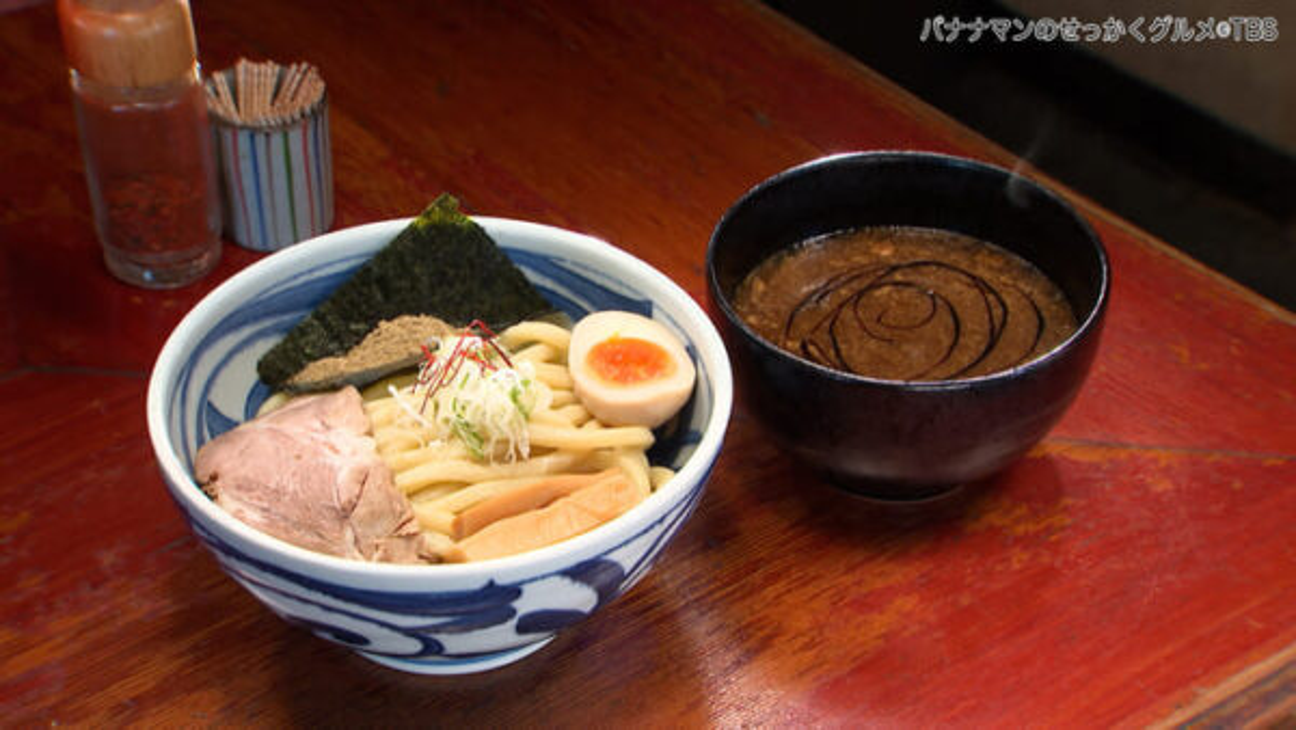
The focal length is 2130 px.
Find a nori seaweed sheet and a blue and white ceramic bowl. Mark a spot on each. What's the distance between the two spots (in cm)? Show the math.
Nori seaweed sheet: at (413, 286), depth ≈ 86.3 cm
Blue and white ceramic bowl: at (428, 595), depth ≈ 71.2 cm
Offset in the image plane ≈ 11.1 cm
Depth offset = 86.3 - 71.2 = 15.1 cm
Total distance = sqrt(offset in the image plane^2 + depth offset^2) = sqrt(11.1^2 + 15.1^2) = 18.7 cm
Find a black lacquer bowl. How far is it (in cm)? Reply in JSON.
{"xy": [910, 411], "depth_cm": 80.5}
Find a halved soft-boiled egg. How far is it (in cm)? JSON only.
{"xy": [629, 368], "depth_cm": 82.2}
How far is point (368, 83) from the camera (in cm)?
111.6
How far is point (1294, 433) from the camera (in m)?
0.920
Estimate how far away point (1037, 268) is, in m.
0.901
